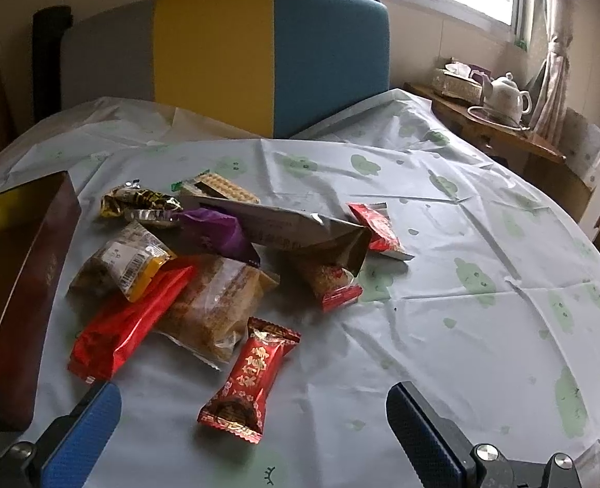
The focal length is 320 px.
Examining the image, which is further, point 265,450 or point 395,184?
point 395,184

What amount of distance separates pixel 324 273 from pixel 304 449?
129 mm

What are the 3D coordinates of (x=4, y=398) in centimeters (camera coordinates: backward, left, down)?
(-10.9, 17.2, 8.5)

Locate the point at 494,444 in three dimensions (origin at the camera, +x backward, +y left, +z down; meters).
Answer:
(-0.160, -0.144, 0.129)

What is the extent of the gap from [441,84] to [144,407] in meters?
1.29

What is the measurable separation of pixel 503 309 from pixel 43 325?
0.41 metres

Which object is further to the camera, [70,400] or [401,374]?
[401,374]

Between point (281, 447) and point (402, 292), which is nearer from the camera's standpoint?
point (281, 447)

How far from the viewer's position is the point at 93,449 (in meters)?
0.07

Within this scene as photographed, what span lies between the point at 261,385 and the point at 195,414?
0.146ft

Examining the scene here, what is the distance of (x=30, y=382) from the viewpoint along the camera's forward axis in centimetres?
14.1

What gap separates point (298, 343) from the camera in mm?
214

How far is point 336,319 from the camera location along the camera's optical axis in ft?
0.77

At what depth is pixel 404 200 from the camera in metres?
0.40

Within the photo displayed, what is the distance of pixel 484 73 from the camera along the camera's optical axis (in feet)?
3.26

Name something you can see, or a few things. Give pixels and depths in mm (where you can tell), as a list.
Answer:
- red packet (131, 326): 174 mm
- small red candy bar (251, 378): 172 mm
- white teapot (510, 92)
- long silver biscuit pack (282, 222): 251 mm
- clear-wrapped cake (214, 305)
- purple packet (220, 232): 241 mm

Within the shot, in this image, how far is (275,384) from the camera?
0.19m

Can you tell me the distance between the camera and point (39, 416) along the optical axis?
132mm
